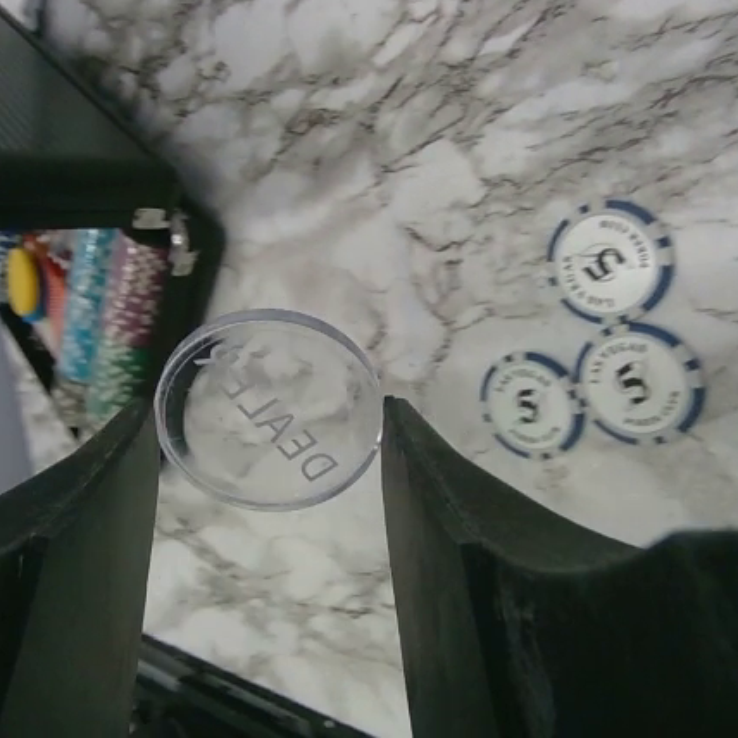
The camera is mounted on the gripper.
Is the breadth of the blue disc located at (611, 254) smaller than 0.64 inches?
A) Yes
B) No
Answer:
B
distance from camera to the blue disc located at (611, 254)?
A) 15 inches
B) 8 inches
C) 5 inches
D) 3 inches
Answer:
B
